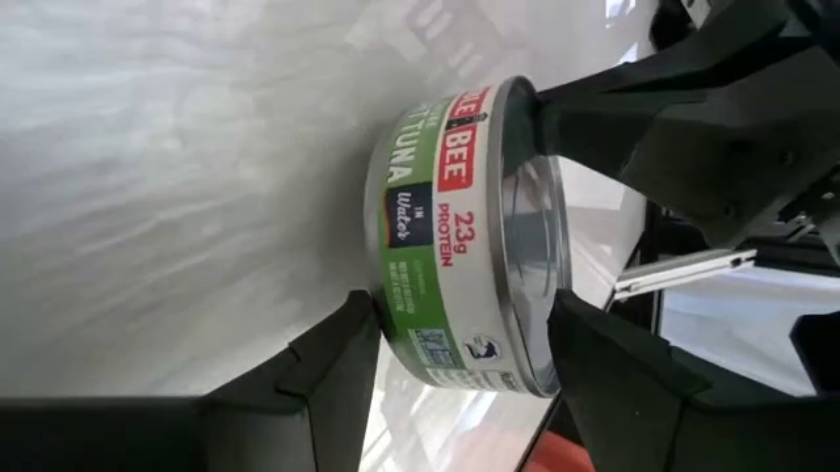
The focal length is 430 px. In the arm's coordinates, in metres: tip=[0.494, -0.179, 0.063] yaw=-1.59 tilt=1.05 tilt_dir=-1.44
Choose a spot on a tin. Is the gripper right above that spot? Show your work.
Tin: pixel (460, 249)
Where the gripper would land: (463, 314)
Offset right in the picture ≈ -0.013 m
Offset up in the picture ≈ 0.021 m
Picture right, in the arm's axes = (cos(yaw), sin(yaw)) = (cos(-1.59), sin(-1.59)) = (-0.019, -1.000)
Picture up, in the arm's axes = (-sin(yaw), cos(yaw)) = (1.000, -0.019)
Move = offset right × picture right + offset up × picture up = -0.013 × (-0.019, -1.000) + 0.021 × (1.000, -0.019) = (0.021, 0.013) m
Target = tip + move = (0.494, -0.179) + (0.021, 0.013) = (0.515, -0.166) m
Distance to move = √(0.021² + 0.013²) = 0.025 m
Lined up (within 0.02 m)? 0.025 ≥ 0.02, so no
